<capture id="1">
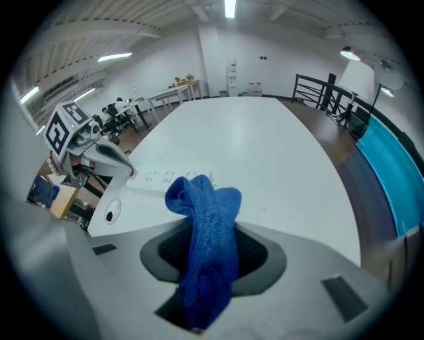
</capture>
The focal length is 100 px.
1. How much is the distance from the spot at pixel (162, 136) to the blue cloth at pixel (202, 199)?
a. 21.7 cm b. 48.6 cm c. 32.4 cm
c. 32.4 cm
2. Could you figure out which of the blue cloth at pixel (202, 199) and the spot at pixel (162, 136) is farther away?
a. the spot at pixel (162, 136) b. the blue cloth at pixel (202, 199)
a. the spot at pixel (162, 136)
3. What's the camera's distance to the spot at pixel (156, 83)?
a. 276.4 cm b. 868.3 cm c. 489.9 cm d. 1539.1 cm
a. 276.4 cm
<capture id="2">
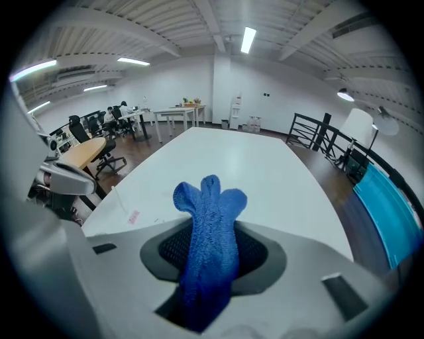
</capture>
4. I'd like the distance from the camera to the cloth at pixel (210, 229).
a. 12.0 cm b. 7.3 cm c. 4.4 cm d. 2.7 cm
b. 7.3 cm
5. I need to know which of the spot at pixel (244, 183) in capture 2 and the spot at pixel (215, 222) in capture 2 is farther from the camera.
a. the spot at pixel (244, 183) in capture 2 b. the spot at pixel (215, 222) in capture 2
a. the spot at pixel (244, 183) in capture 2
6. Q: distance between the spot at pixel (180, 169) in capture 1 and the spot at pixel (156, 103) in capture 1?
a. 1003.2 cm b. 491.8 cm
b. 491.8 cm
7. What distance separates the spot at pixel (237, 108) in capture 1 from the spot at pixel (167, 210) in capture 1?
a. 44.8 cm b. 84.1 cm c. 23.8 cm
a. 44.8 cm
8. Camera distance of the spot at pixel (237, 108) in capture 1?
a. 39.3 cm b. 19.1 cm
a. 39.3 cm
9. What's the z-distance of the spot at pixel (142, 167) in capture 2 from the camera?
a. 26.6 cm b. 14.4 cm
a. 26.6 cm
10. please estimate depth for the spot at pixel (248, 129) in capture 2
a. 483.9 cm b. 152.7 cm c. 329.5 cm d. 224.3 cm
c. 329.5 cm
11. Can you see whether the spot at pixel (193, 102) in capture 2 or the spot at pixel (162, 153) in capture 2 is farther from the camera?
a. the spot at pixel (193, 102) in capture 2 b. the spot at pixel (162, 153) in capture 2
a. the spot at pixel (193, 102) in capture 2
